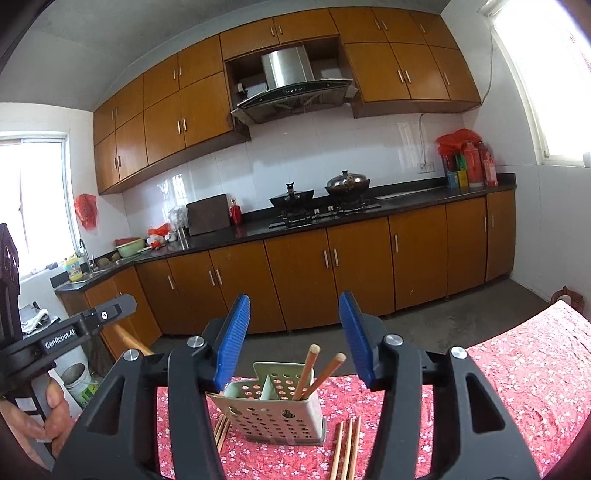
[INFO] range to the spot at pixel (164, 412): 0.3 meters
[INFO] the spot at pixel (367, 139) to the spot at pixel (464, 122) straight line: 1.1 meters
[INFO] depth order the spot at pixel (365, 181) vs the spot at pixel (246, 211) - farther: The spot at pixel (246, 211)
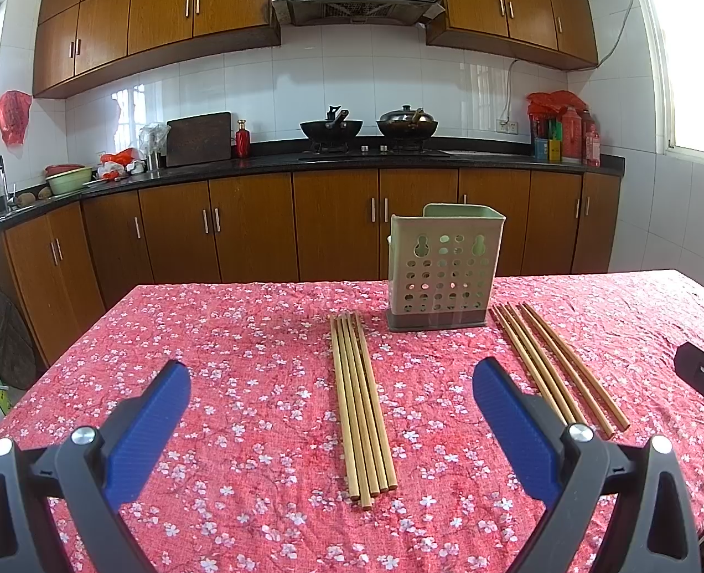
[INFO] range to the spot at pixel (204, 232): 1.4 meters
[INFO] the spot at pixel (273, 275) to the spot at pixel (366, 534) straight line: 1.5 meters
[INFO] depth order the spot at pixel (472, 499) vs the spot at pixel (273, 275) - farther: The spot at pixel (273, 275)
